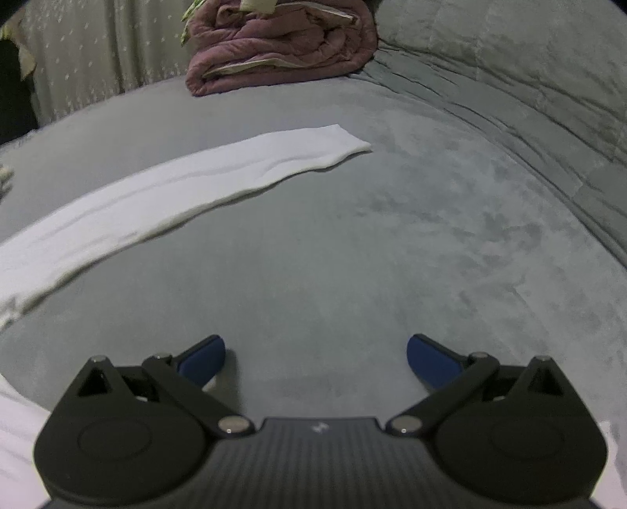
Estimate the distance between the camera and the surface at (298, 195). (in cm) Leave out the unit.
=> 24.7
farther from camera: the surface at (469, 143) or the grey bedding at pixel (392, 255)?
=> surface at (469, 143)
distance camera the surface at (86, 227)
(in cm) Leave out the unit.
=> 22.0
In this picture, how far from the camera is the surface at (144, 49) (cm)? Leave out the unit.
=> 140.7
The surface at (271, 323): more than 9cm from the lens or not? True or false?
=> true
